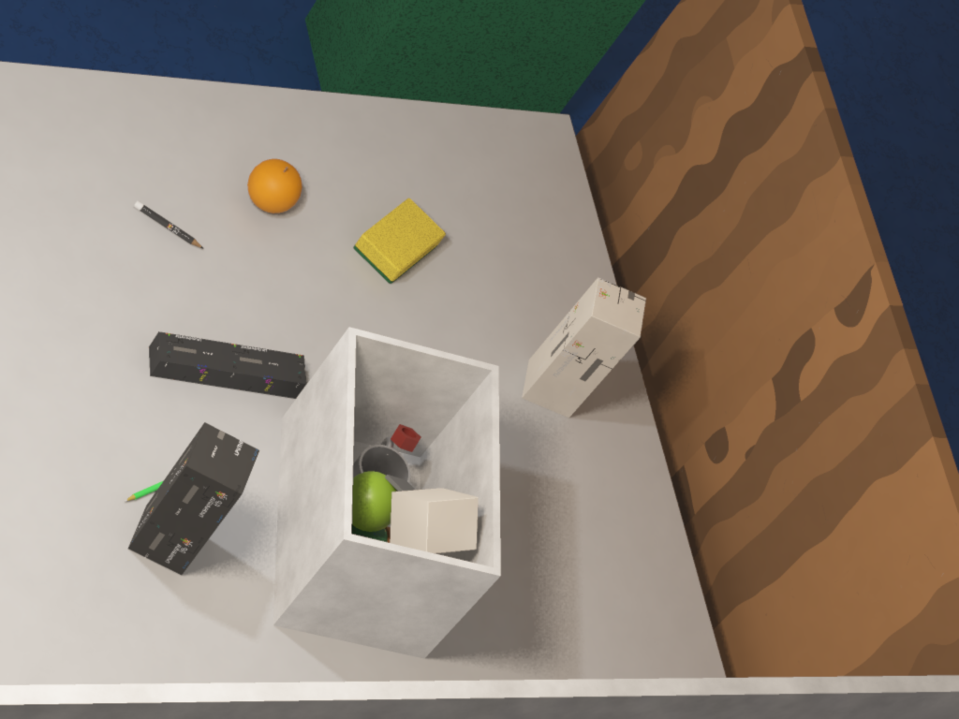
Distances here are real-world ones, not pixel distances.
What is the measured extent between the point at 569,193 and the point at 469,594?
33.39 inches

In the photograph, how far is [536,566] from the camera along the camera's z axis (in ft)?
12.350

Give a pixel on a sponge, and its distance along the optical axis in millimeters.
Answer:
[399, 241], 3914 millimeters

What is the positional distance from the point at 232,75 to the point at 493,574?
175.7cm

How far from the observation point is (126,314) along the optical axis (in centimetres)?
369.7

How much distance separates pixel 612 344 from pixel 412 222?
0.345 metres

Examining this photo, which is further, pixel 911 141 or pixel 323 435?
pixel 911 141

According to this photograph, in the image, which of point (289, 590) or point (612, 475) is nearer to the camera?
point (289, 590)

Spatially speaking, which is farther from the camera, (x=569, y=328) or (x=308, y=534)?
(x=569, y=328)

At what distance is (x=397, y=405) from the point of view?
367.6 centimetres

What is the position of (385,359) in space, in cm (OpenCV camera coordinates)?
(-11.5, 0.1, 359.3)

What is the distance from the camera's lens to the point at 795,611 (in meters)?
3.751

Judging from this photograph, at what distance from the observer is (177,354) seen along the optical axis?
364.9 cm

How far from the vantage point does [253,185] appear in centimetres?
384.7

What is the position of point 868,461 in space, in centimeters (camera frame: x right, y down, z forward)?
(48.1, 12.6, 362.5)

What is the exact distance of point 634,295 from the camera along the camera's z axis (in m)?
3.802

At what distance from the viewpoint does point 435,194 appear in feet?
13.230

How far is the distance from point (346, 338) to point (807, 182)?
65.4 centimetres
